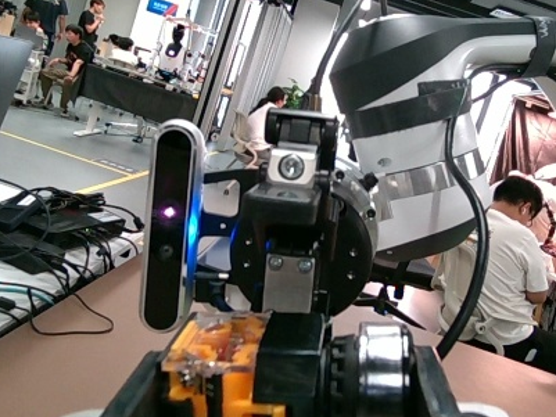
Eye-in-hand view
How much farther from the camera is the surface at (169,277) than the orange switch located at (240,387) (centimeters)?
Close to 9.5 cm.
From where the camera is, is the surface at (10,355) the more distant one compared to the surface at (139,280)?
No.
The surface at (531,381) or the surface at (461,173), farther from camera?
The surface at (531,381) is more distant.
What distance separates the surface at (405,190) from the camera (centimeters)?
It's 35.5 cm away.
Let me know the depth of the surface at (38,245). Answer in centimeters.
113.5 cm or so.
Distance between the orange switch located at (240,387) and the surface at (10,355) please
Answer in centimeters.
About 81.1 cm.
